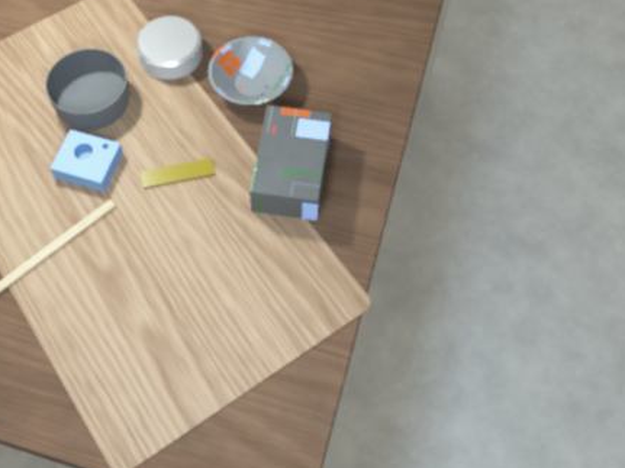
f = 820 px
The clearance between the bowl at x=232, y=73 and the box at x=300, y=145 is 0.8 in.
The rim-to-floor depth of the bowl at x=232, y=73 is 1.0 in.
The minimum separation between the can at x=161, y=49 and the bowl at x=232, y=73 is 0.8 in.
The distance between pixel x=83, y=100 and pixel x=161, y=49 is 4.8 in.
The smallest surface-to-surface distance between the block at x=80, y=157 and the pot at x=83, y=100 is 0.5 in.
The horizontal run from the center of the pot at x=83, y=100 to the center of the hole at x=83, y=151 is 3.7 in.
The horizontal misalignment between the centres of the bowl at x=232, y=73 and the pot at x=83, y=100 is 8.2 in.
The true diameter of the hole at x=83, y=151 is 0.9 in.
